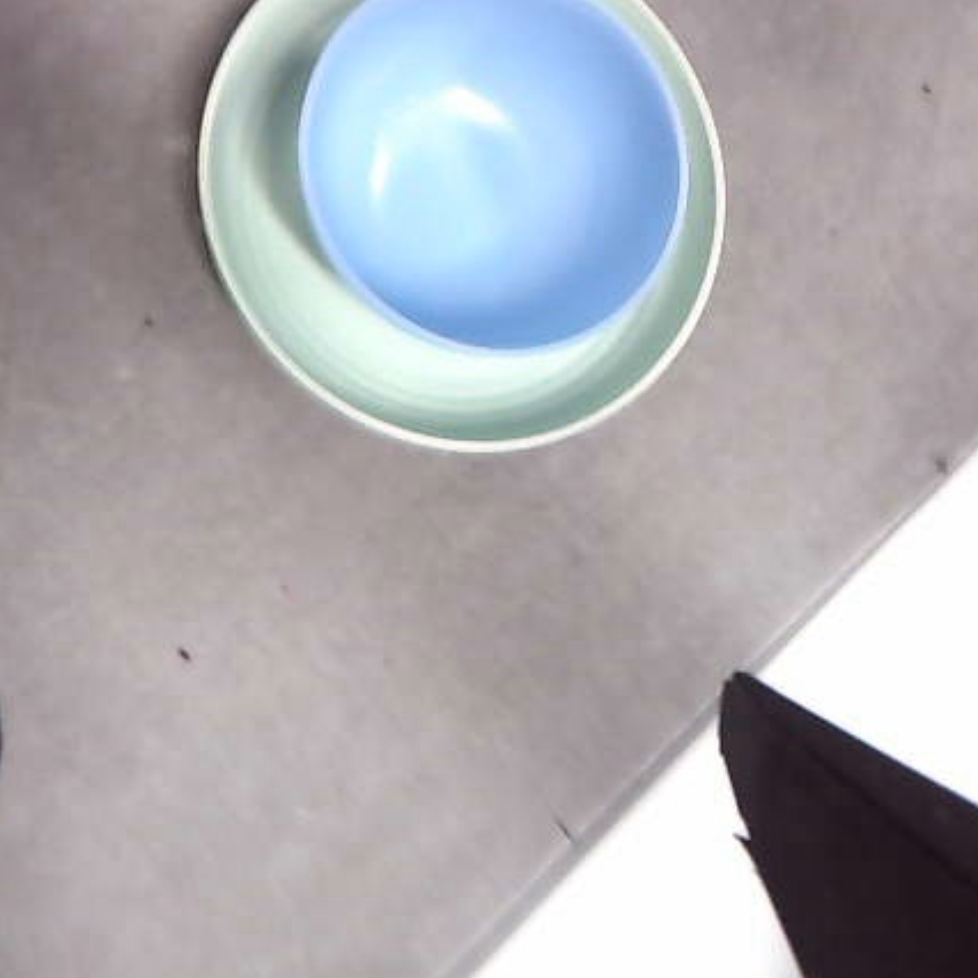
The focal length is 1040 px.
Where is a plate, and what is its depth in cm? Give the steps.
Pixel: (301, 308)
Opposite edges: (198, 184), (724, 184)
Size in the image = 724 - 198 = 526 px
Physical size ≈ 20.4 cm
Depth = focal length × physical size / size in the image = 1040 × 20.4 / 526 = 40.3 cm
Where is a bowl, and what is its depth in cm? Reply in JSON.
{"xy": [492, 148], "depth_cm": 40.9}
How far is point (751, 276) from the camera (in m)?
0.432
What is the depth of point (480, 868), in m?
0.389
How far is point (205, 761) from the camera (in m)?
0.375
